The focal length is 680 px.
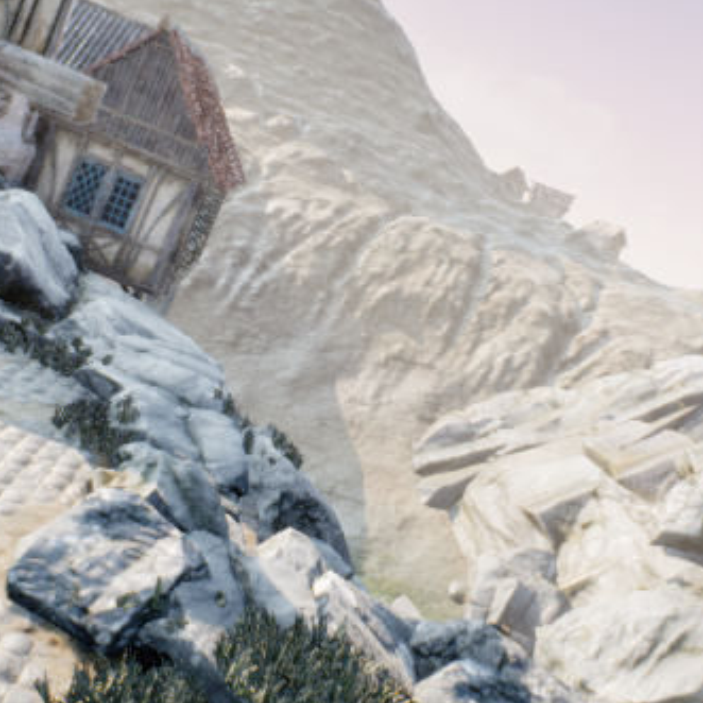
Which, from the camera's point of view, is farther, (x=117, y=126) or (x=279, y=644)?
(x=117, y=126)

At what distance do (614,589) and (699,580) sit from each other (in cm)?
292

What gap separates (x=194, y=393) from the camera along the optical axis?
1068 cm

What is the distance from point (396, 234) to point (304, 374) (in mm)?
19809

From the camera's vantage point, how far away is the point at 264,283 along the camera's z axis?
43.7 m

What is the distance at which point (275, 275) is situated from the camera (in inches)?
1760

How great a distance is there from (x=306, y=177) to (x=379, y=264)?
14553mm

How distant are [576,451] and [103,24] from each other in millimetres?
28014

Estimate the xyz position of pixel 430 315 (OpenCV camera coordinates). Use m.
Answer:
(5.39, -2.84, 47.84)

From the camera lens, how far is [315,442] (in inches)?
1395

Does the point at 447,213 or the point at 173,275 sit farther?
the point at 447,213

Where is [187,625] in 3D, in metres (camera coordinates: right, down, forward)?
(-1.35, 2.15, 5.96)

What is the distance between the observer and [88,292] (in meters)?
13.7

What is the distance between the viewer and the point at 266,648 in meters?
6.15

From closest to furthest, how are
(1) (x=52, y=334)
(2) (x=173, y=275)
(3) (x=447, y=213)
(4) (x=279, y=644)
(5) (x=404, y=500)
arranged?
(4) (x=279, y=644)
(1) (x=52, y=334)
(2) (x=173, y=275)
(5) (x=404, y=500)
(3) (x=447, y=213)

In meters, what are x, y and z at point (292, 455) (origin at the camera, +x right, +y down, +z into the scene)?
(-0.90, 1.44, 10.41)

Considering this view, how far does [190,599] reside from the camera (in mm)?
6209

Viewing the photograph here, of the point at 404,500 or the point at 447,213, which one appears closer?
the point at 404,500

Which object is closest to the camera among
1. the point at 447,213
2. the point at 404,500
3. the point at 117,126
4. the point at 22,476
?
the point at 22,476

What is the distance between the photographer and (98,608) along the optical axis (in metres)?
5.85

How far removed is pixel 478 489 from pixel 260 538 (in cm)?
2706

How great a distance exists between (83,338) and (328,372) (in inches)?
1170

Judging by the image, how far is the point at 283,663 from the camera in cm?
612
